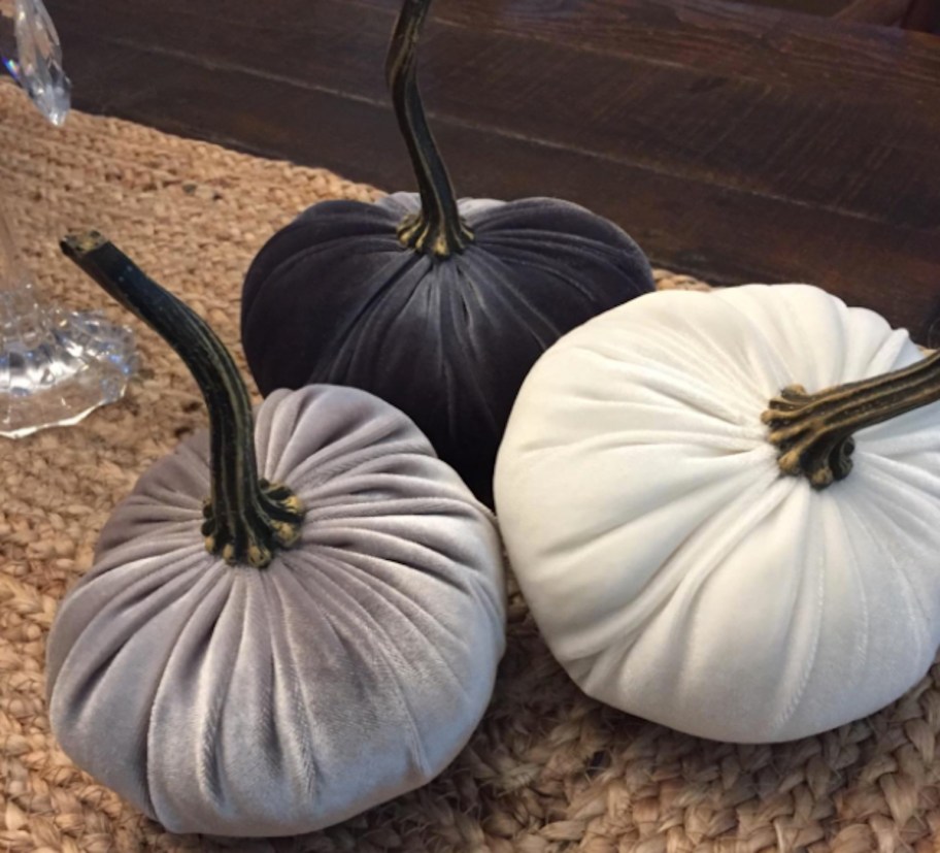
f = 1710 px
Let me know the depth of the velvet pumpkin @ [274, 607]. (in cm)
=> 52.2
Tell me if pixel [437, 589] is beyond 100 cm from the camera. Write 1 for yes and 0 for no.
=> 0
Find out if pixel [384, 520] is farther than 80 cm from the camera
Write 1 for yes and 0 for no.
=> 0
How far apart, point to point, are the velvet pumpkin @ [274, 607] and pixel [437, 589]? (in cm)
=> 5.1
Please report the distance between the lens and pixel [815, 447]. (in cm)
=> 52.8
